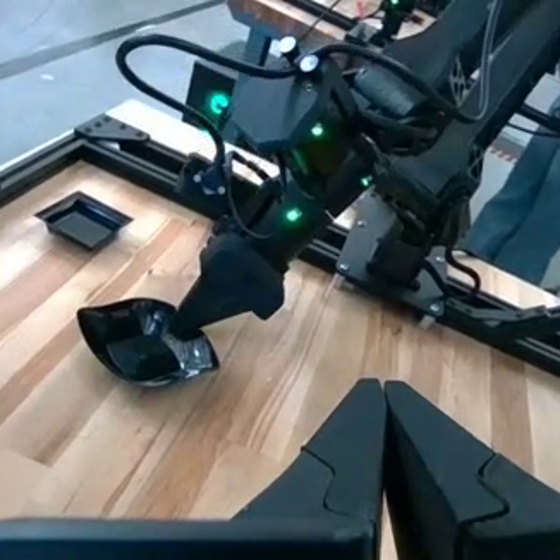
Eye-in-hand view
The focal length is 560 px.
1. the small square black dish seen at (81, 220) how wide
6.4 centimeters
